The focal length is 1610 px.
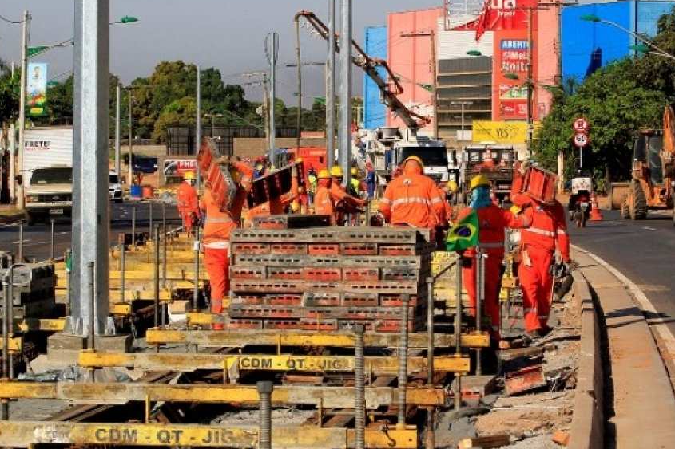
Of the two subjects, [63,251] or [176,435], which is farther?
[63,251]

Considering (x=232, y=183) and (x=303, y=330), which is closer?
(x=303, y=330)

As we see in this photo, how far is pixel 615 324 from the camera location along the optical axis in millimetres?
18235

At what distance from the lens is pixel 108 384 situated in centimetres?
1079

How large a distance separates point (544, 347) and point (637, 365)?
216cm

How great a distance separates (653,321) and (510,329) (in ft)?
5.58

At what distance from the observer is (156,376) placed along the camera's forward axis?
13851 mm

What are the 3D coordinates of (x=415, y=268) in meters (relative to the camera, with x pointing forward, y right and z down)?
(14.95, 0.72, 0.41)

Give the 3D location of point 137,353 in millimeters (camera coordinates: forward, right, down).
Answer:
(12644, -1561, 1012)

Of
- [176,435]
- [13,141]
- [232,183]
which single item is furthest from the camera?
[13,141]

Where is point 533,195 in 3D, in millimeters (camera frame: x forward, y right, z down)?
(17020, 2064, -303)

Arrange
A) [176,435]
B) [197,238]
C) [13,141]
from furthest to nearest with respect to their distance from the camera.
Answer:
[13,141]
[197,238]
[176,435]

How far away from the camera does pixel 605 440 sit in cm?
1101

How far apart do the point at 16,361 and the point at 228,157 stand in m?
4.40

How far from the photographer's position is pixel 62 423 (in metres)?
9.30

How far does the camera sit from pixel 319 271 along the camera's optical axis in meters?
15.2

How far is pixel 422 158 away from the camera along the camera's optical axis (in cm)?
5347

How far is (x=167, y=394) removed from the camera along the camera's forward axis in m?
10.8

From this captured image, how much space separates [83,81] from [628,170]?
210 feet

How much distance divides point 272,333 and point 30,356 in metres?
3.12

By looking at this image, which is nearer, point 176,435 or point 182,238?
point 176,435

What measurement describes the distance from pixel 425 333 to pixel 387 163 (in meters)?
41.0

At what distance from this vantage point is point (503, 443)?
10888 millimetres
